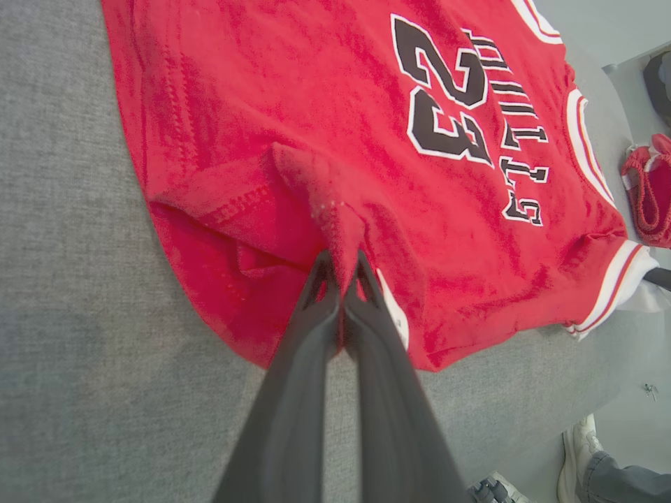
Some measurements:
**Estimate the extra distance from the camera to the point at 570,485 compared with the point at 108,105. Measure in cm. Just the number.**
71

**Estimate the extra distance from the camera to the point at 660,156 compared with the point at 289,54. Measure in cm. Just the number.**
23

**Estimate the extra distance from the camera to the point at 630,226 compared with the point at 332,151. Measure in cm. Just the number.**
24

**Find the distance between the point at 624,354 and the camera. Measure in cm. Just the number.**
38

